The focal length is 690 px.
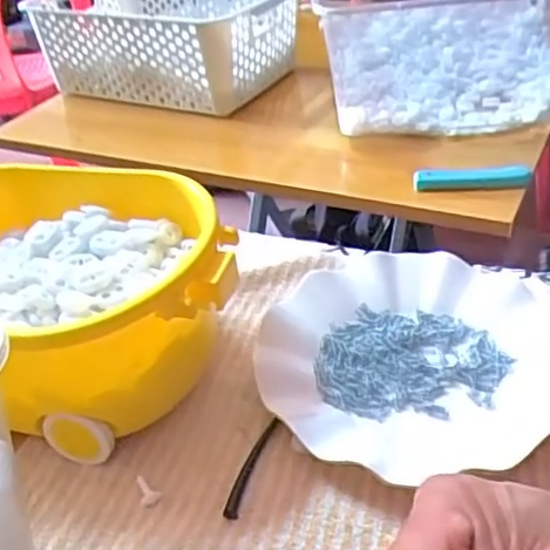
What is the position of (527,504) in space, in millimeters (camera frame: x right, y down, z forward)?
(87, 79, 239)

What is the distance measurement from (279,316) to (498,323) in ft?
0.46

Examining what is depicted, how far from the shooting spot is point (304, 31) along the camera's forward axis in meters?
0.96

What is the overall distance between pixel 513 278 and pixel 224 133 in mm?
370

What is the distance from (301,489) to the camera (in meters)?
0.37

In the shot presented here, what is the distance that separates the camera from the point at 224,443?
39.8cm

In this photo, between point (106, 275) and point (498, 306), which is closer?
point (106, 275)

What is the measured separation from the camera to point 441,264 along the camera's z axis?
18.95 inches

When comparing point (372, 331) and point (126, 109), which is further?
point (126, 109)

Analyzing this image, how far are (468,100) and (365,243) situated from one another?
39.1 centimetres

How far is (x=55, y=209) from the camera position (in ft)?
1.57

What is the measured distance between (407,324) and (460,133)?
1.015 ft

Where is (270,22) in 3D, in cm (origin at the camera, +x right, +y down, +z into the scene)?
(-0.6, -30.5, 82.9)

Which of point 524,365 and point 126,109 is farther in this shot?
point 126,109

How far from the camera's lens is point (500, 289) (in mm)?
456

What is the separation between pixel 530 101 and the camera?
719mm

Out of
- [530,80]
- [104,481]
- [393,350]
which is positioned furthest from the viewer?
[530,80]

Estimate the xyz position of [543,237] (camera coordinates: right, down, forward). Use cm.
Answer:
(55.1, -7.7, 141.1)

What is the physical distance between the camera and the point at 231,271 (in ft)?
1.26

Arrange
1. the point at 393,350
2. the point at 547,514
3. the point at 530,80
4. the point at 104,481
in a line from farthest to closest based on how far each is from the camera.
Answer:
1. the point at 530,80
2. the point at 393,350
3. the point at 104,481
4. the point at 547,514

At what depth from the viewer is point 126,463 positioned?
39.1 centimetres

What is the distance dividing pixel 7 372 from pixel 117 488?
90mm

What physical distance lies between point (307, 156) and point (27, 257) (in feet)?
1.17
